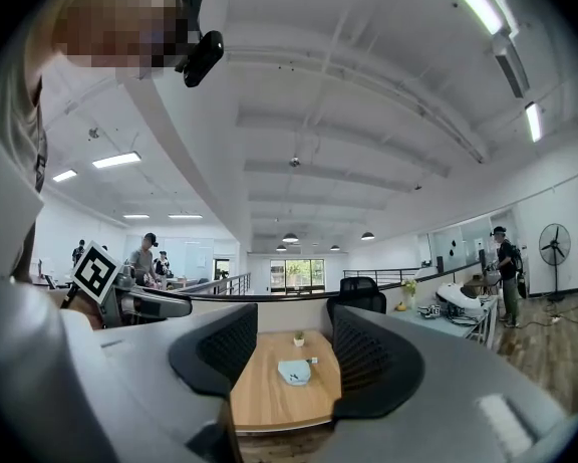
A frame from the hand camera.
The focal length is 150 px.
The photo places the spot at (404,194) at a depth of 4.82 metres.
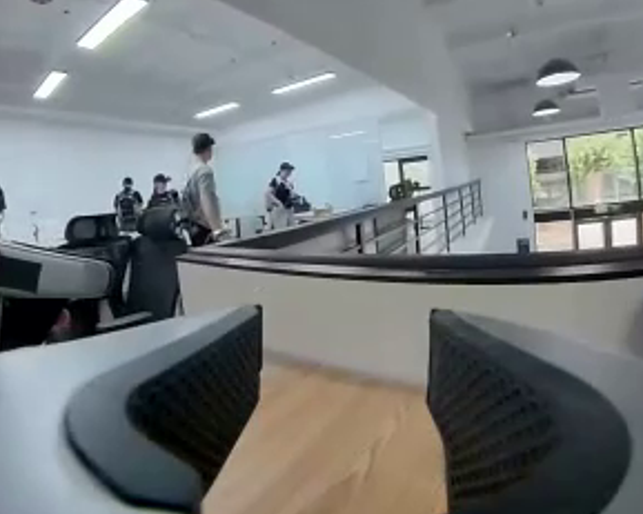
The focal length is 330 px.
The photo places the spot at (581,317) at a depth of 0.55 metres.
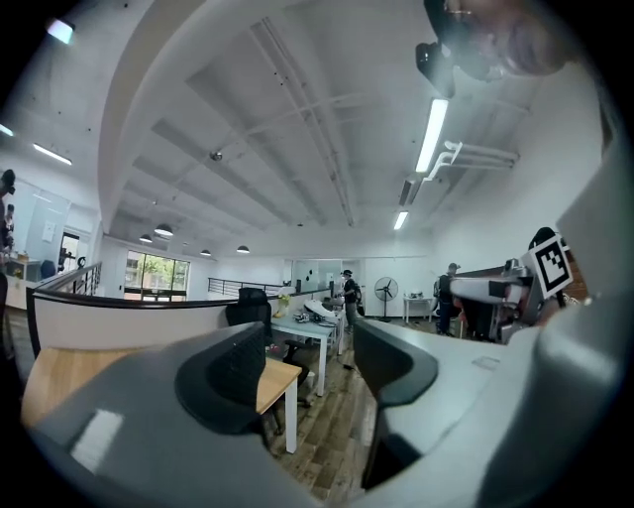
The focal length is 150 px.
The photo places the spot at (220,132) at a depth of 2.07 metres.
